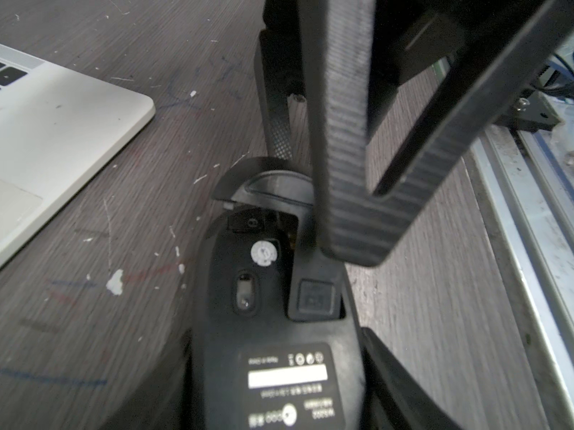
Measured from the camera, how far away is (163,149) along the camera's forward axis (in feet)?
0.478

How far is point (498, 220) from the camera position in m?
0.158

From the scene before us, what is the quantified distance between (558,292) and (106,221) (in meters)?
0.240

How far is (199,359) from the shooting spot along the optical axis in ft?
0.224

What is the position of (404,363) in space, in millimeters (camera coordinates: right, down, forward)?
(50, 59, 108)

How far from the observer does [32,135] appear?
0.127 meters

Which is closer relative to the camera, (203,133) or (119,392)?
(119,392)

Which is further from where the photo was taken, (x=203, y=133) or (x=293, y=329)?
(x=203, y=133)

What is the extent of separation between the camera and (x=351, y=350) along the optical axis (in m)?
0.076

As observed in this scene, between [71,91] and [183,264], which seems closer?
[183,264]

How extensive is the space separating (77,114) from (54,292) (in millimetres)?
102

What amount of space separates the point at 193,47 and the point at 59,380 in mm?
238

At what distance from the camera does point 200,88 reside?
0.182m

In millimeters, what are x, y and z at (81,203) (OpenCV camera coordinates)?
(-108, -6, 120)

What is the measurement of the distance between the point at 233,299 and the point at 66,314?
7.7cm

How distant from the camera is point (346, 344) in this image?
7.7 cm

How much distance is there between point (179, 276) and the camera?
0.110 meters
